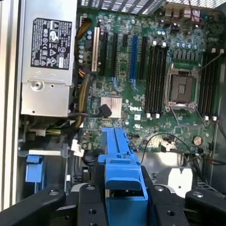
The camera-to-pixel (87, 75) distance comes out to 37 cm.
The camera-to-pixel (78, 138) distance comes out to 41 cm.
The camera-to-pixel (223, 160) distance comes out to 49 cm.
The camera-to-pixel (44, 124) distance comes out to 40 cm.
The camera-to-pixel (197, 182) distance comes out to 49 cm.
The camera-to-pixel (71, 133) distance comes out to 39 cm.
